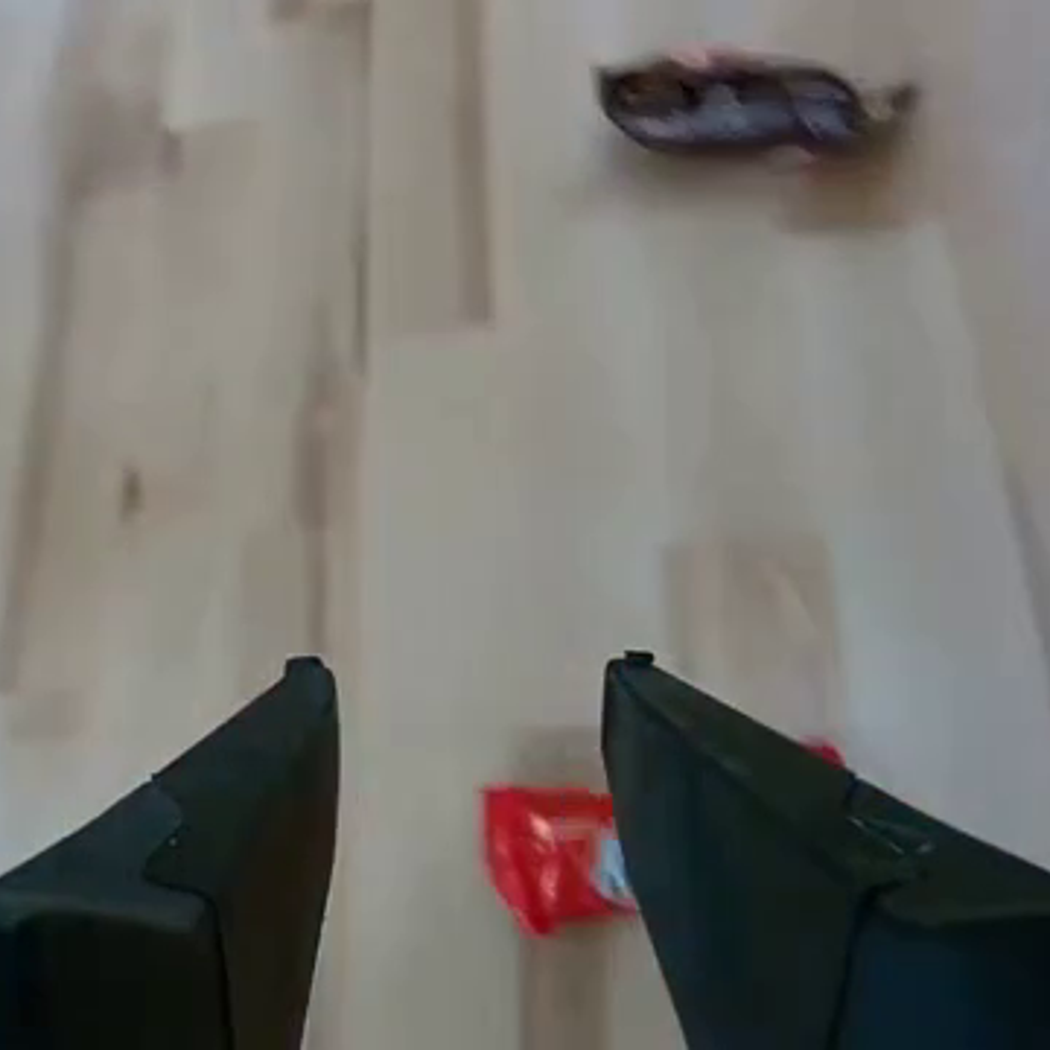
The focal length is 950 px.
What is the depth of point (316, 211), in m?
0.337
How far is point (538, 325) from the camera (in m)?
0.294
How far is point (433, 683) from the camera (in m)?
0.268
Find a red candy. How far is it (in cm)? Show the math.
Pixel: (564, 856)
Edge pixels: (537, 788), (570, 924)
Size in the image = sqrt((570 - 537)^2 + (924 - 788)^2) = 140 px
Physical size ≈ 3.3 cm
Depth = focal length * physical size / size in the image = 950 * 3.3 / 140 = 22.4 cm
